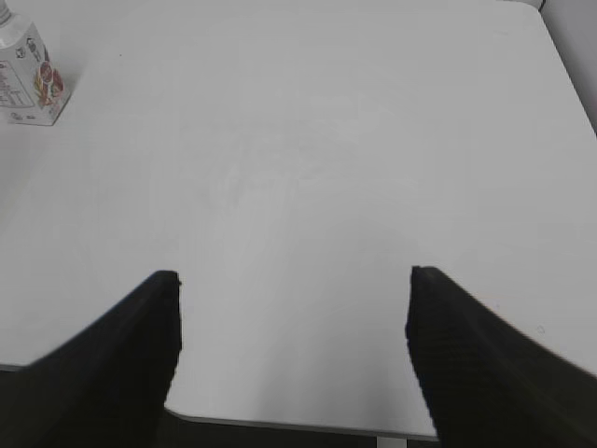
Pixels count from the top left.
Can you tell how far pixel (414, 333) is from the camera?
116 millimetres
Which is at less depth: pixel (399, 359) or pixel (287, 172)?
Pixel (399, 359)
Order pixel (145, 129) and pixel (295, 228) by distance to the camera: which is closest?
Pixel (295, 228)
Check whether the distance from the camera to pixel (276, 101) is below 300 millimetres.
No
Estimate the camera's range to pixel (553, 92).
533 millimetres
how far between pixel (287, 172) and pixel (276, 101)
105 millimetres
